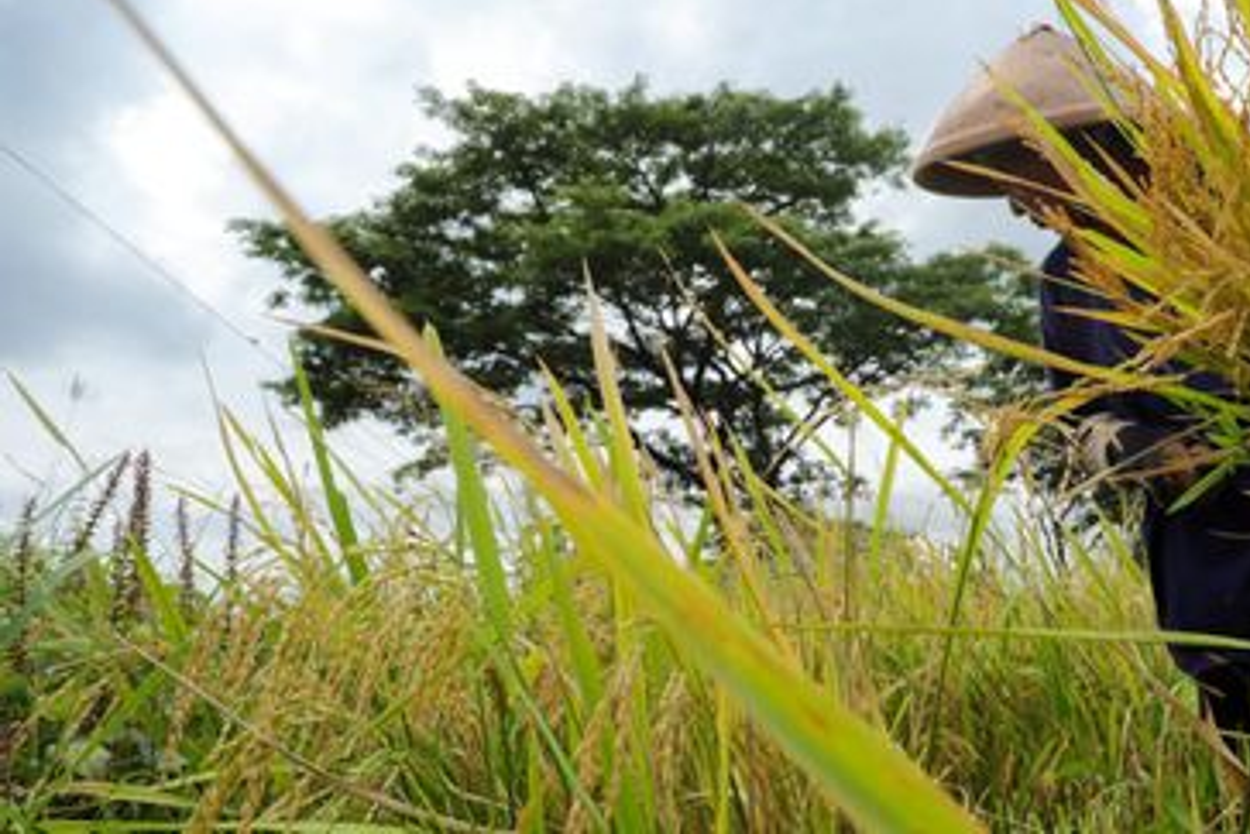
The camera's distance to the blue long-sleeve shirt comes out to 314 centimetres.
